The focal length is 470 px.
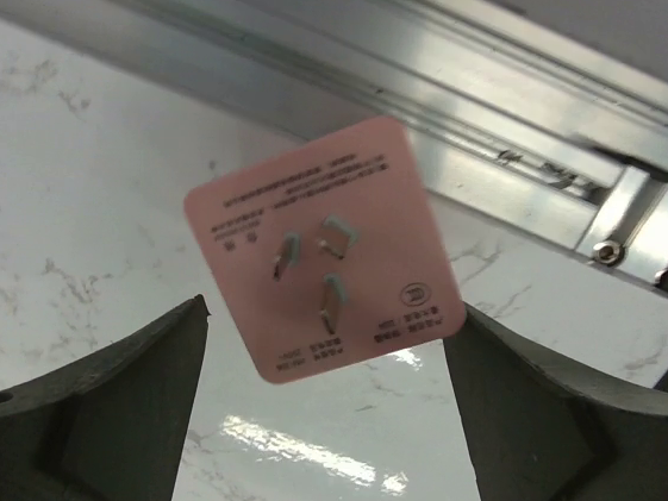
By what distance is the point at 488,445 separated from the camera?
10.9 centimetres

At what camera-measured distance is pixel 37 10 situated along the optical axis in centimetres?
17.4

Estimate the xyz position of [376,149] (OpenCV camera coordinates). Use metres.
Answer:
(0.010, -0.023, 0.107)

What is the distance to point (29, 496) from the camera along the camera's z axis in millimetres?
63

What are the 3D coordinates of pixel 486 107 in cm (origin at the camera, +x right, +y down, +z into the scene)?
(6.0, -5.6, 18.3)

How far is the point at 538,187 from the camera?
0.617ft

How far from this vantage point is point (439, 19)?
19.5cm

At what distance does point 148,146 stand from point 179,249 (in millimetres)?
41

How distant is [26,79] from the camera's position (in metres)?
0.167

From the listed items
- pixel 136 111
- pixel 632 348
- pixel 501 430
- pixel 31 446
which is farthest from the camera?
pixel 632 348

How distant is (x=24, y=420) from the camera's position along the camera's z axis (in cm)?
6.1

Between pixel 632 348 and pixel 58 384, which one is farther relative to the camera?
pixel 632 348

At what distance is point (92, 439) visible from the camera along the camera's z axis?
0.078 metres

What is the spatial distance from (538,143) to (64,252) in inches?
7.79

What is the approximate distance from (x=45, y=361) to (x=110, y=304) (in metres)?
0.046

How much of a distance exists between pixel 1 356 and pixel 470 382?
20.7cm

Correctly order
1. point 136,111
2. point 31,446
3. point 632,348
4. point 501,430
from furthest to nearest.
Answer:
point 632,348 > point 136,111 > point 501,430 > point 31,446

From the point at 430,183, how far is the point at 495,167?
0.027 meters

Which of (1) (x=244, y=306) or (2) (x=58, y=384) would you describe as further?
(1) (x=244, y=306)

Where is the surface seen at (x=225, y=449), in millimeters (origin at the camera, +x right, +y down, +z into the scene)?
(-51, 94, 219)

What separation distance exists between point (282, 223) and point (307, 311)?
24mm

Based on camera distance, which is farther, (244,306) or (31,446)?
(244,306)

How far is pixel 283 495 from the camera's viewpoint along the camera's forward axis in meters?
0.226
